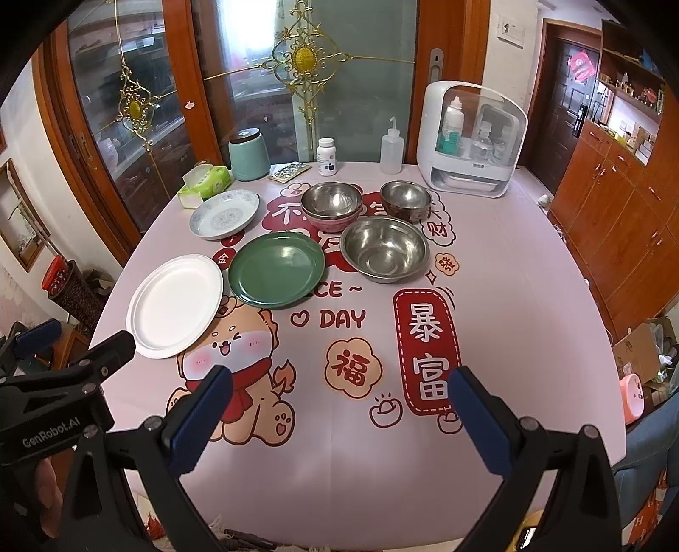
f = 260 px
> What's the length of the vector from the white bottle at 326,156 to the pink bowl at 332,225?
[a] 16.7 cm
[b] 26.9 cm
b
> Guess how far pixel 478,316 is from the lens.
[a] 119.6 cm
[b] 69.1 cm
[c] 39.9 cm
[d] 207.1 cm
c
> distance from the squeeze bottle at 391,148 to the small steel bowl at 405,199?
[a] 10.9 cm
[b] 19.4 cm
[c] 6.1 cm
b
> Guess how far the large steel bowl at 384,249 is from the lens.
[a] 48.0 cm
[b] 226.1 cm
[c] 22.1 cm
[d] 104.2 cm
a
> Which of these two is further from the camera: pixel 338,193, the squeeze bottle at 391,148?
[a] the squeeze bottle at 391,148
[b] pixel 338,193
a
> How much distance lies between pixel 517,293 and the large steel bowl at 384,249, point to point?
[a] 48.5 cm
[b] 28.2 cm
b
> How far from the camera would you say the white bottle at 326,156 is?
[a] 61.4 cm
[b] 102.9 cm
a
